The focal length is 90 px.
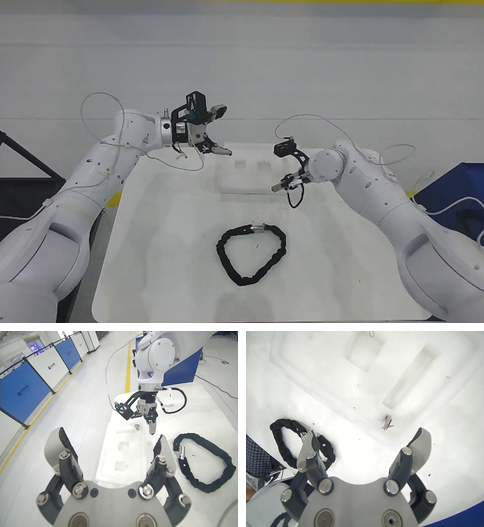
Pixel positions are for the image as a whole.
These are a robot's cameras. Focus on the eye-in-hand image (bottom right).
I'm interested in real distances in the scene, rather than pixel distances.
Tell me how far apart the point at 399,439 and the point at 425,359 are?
0.406ft

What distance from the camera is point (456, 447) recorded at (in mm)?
173

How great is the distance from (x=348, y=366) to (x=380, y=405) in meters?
0.080

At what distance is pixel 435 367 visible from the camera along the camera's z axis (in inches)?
4.38

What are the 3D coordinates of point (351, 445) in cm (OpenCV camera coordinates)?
(-2.7, 5.3, 23.6)

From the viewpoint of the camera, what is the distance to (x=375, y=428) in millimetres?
161

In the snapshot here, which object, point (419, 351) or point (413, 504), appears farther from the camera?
point (419, 351)

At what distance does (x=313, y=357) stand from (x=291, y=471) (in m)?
0.440

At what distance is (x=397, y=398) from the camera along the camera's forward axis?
0.139 metres

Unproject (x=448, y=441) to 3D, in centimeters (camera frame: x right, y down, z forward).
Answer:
(18.2, 3.4, 17.3)

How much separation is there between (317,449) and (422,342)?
19.1cm

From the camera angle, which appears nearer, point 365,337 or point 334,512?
point 334,512

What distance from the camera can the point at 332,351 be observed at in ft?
0.441

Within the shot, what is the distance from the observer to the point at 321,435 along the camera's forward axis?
24.1 centimetres

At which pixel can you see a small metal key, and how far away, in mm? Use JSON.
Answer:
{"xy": [388, 421], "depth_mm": 147}

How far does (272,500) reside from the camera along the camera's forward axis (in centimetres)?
32.5

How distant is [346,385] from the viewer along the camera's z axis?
0.483 ft

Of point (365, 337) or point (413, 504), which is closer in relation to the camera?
point (413, 504)
